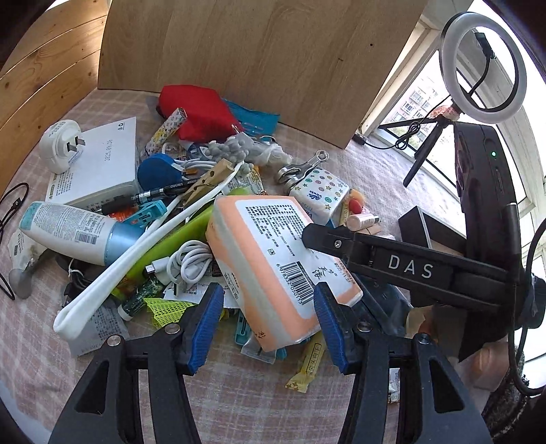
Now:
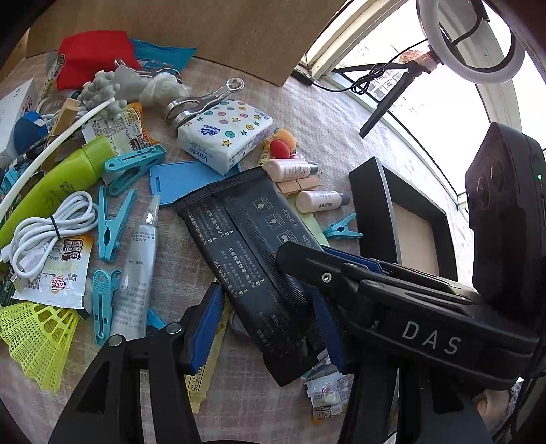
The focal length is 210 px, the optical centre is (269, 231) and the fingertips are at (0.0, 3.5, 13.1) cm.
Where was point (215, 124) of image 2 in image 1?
[316, 191]
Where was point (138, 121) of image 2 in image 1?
[259, 181]
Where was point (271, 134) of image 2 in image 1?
[348, 194]
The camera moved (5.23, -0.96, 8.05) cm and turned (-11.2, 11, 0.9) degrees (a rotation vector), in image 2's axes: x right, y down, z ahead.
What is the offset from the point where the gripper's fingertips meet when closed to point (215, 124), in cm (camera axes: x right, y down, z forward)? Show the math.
Match in image 1: (316, 191)
Lens distortion: too large to triangulate
Depth by eye ≈ 14.6 cm
Right of the camera ≈ -4.3 cm
Down from the camera ≈ -8.4 cm
Offset = (right, down, depth) - fingertips = (-4.3, -8.4, 14.6) - (0.0, 3.5, 13.1) = (-4.3, -11.9, 1.5) cm
Between the fingers? no
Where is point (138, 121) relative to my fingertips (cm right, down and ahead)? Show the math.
Match in image 1: (259, 181)
Lens distortion: too large to triangulate
Depth by eye ≈ 12.9 cm
Right of the camera ≈ -10.7 cm
Down from the camera ≈ -8.9 cm
Offset = (right, down, depth) - fingertips = (-10.7, -8.9, 12.9) - (0.0, 3.5, 13.1) = (-10.7, -12.4, -0.2) cm
Between the fingers? no
